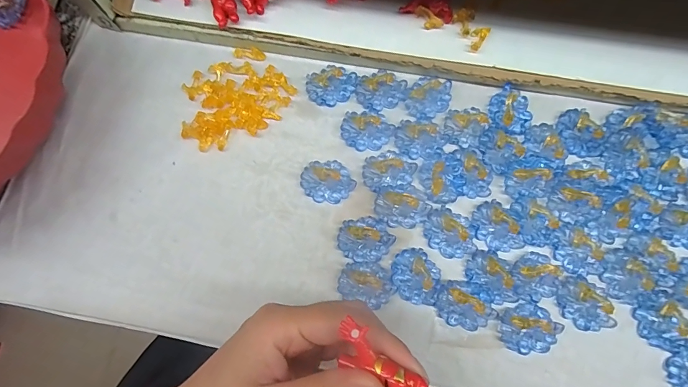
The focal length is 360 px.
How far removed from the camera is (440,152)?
0.250 metres

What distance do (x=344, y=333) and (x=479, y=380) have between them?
0.442ft

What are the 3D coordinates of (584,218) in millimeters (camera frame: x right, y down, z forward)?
(165, 17, 244)

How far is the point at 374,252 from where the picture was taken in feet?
0.802

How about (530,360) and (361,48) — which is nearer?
(530,360)

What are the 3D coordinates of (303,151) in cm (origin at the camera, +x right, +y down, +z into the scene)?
(-2.9, -3.1, 26.0)

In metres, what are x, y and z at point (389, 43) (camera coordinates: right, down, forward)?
(0.033, -0.110, 0.260)

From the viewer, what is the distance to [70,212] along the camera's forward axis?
25.4 centimetres

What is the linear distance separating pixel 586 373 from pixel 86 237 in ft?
1.141

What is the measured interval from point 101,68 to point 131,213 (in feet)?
0.385

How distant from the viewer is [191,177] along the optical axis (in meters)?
0.260

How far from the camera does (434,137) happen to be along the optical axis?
0.851ft

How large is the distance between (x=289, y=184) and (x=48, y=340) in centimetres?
119.0

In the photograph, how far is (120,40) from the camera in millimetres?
280

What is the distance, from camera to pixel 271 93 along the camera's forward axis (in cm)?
26.7

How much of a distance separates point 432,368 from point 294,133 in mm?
187

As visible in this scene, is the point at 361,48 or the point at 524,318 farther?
the point at 361,48

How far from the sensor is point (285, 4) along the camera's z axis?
265mm

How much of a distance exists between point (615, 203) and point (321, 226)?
19.9 centimetres

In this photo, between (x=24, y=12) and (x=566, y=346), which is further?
(x=24, y=12)

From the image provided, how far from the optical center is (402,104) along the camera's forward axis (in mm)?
268
